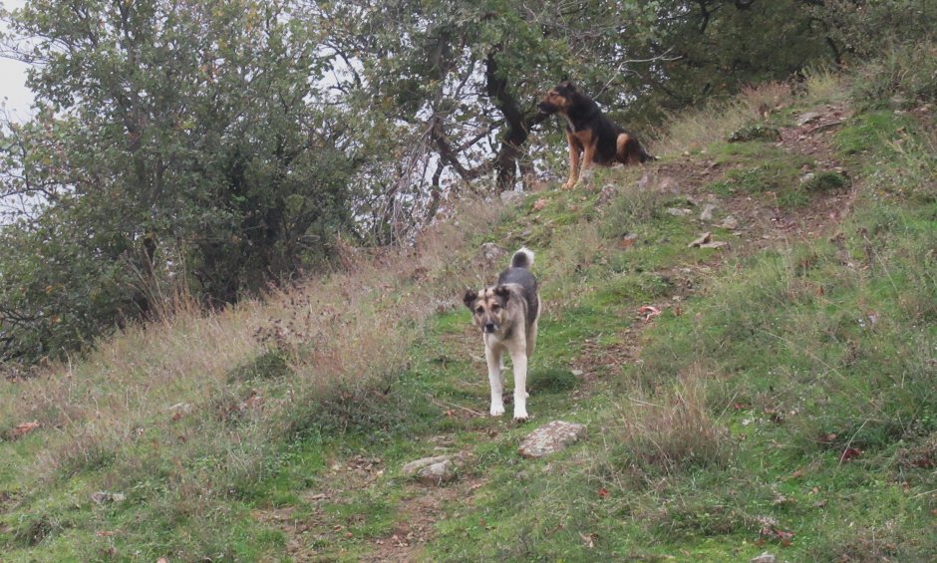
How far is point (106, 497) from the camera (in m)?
7.332
